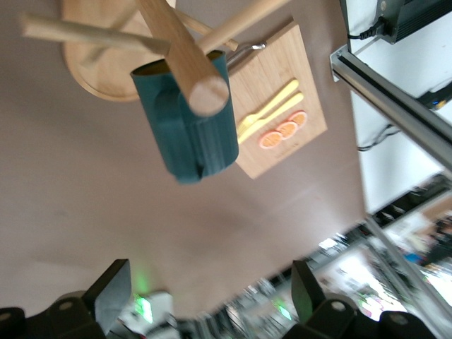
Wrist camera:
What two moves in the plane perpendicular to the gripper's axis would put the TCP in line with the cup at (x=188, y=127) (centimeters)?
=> Left 1.8 cm, then up 9.1 cm.
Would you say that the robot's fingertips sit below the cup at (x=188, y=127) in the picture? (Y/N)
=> Y.
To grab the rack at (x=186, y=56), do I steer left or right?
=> Left.
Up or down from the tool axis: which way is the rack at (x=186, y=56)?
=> Up.
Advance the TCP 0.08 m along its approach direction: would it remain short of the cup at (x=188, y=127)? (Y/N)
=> N.
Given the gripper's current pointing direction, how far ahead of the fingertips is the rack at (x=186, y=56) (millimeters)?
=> Approximately 10 mm.
